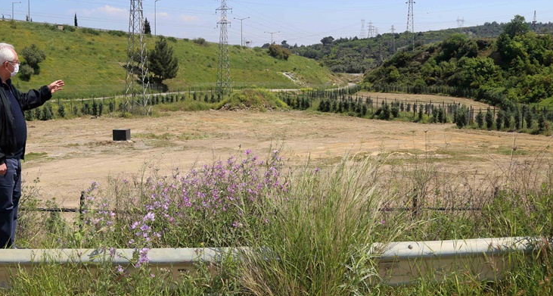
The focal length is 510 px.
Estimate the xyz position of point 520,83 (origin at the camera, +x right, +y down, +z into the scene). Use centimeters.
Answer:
(2486, -658, 5355)

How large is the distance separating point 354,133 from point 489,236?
24487 mm

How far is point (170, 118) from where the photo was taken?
35.1 meters

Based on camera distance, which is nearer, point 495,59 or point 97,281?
point 97,281

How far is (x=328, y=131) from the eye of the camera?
29.3m

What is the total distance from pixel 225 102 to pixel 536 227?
39066mm

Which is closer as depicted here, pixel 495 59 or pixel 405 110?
pixel 405 110

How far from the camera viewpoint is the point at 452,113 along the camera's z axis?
36.6 meters

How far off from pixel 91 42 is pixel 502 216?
255 ft

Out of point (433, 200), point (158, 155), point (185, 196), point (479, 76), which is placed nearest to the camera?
point (185, 196)

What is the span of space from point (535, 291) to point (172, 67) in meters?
64.3

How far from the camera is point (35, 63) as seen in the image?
55619 mm

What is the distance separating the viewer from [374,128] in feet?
102

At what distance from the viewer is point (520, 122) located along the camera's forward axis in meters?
30.8

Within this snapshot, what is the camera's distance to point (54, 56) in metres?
62.1

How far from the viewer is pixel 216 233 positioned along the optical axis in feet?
11.5

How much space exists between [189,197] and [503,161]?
52.1ft

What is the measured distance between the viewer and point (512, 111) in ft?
118

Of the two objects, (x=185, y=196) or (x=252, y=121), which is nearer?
(x=185, y=196)

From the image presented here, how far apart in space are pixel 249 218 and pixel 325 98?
49.8m

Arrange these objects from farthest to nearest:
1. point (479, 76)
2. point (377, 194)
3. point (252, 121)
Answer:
point (479, 76) > point (252, 121) > point (377, 194)

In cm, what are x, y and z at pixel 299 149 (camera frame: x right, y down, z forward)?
(97, 6, 2157)

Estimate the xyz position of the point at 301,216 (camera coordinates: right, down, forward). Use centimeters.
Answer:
(13, 36, 276)
